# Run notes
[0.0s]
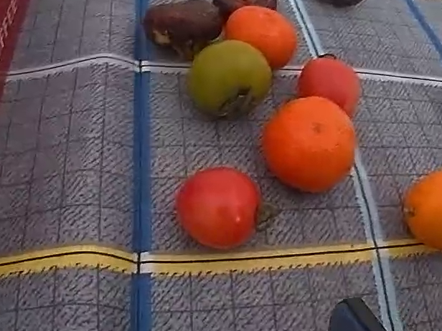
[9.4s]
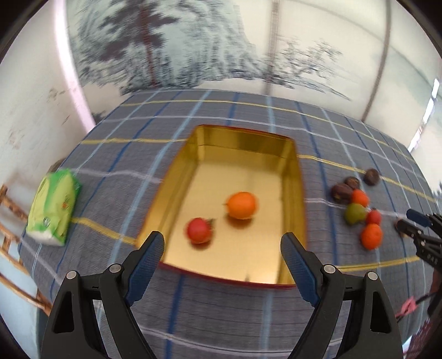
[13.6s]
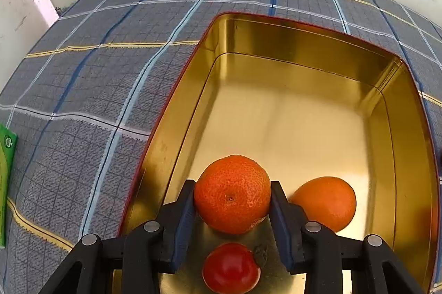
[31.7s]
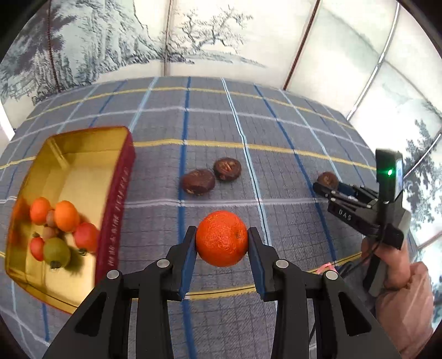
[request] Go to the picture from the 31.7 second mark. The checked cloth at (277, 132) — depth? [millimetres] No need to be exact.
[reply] 331 mm
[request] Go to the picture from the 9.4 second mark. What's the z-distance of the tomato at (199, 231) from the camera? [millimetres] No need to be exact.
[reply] 187 mm
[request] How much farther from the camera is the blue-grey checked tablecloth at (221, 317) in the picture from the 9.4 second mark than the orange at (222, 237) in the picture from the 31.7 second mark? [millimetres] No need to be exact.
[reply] 50 mm
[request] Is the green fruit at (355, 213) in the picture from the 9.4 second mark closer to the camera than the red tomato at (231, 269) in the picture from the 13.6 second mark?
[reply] no
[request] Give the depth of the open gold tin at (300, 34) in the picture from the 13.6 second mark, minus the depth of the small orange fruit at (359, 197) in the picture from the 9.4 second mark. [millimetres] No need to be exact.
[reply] -52 mm
